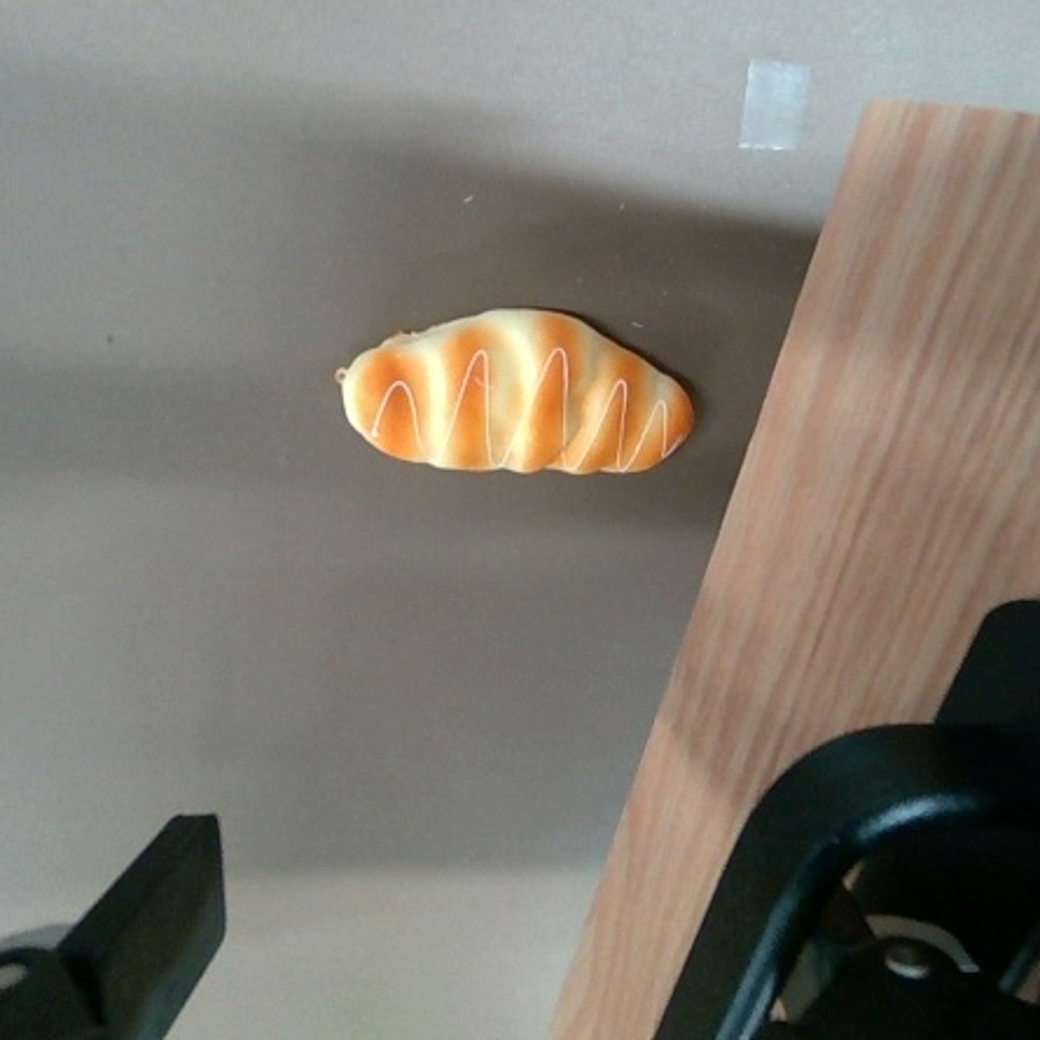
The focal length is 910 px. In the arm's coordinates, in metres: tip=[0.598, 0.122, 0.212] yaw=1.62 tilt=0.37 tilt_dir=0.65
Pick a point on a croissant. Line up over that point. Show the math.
Croissant: pixel (512, 386)
Going straight down, the gripper lands at: (402, 417)
Error right in the image ~ 0.039 m
Error up in the image ~ 0.009 m
Image right, in the arm's axes = (cos(yaw), sin(yaw)) = (cos(1.62), sin(1.62)) = (-0.049, 0.999)
Image up, in the arm's axes = (-sin(yaw), cos(yaw)) = (-0.999, -0.049)
Move = error right * image right + error up * image up = 0.039 * (-0.049, 0.999) + 0.009 * (-0.999, -0.049) = (-0.011, 0.039) m
New position = tip + move = (0.598, 0.122) + (-0.011, 0.039) = (0.587, 0.161) m
Length of the move = sqrt((-0.011)**2 + 0.039**2) = 0.041 m
Lined up before moving (within 0.02 m)? 0.041 >= 0.02, so no
